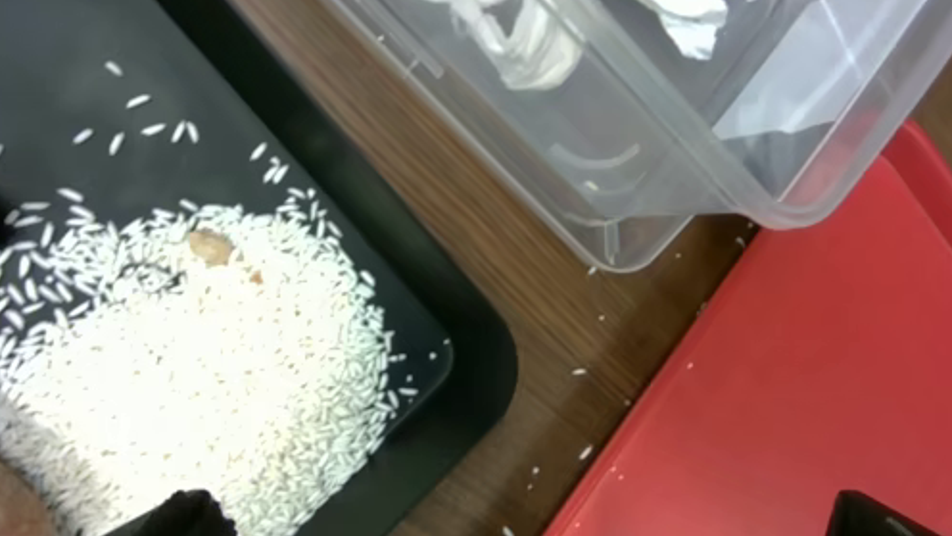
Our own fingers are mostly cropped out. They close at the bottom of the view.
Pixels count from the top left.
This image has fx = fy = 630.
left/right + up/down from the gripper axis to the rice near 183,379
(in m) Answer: It's 0.109 meters left and 0.036 meters down.
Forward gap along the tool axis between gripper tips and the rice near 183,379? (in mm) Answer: Approx. 95 millimeters.
